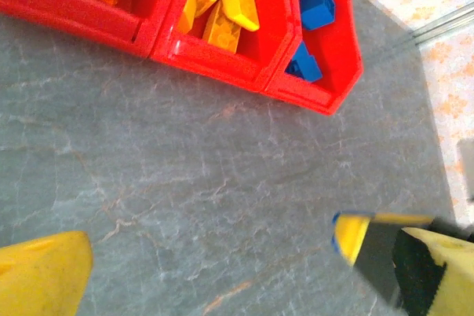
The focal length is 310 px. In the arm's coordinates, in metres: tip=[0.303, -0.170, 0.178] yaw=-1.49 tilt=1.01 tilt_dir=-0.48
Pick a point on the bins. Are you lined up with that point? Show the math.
Bins: at (303, 95)
Where the gripper would land if it went straight down: (89, 244)
Gap right in the image ≈ 0.198 m
Gap up in the image ≈ 0.160 m
Image right, in the arm's axes = (cos(yaw), sin(yaw)) = (cos(-1.49), sin(-1.49)) = (0.081, -0.997)
Image up, in the arm's axes = (-sin(yaw), cos(yaw)) = (0.997, 0.081)
Move = gap right · image right + gap up · image up = 0.198 · (0.081, -0.997) + 0.160 · (0.997, 0.081) = (0.176, -0.184) m
Goal = tip + move = (0.303, -0.170) + (0.176, -0.184) = (0.479, -0.354) m
Distance to move = √(0.176² + (-0.184)²) = 0.255 m
Lined up (within 0.02 m)? 0.255 ≥ 0.02, so no
